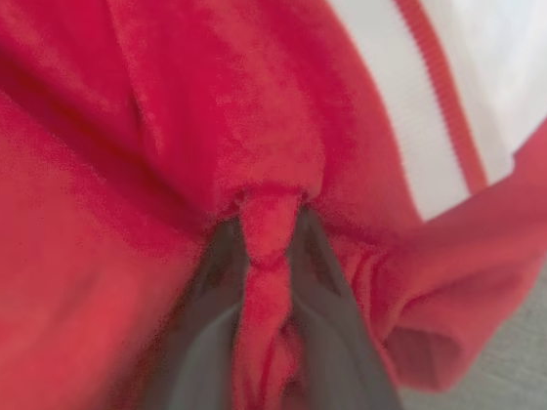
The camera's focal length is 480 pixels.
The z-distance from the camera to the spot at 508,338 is 11.2 cm.
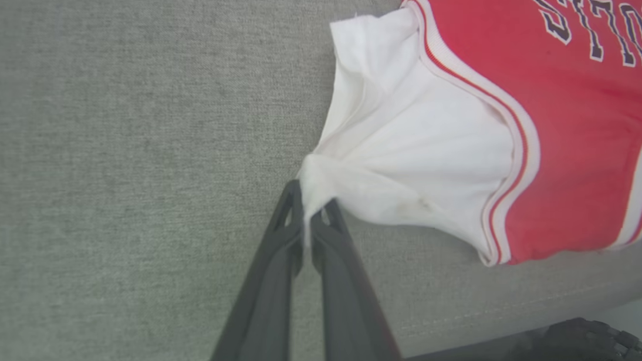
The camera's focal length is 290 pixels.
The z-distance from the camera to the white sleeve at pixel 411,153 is 13.8 cm.
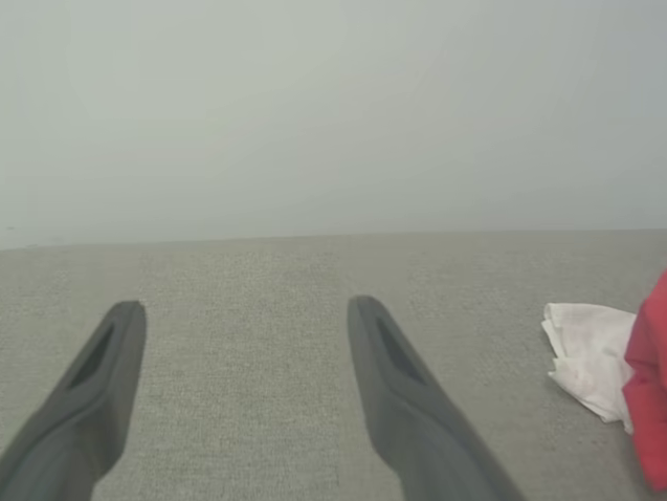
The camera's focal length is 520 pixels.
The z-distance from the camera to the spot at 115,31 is 56.8 cm.
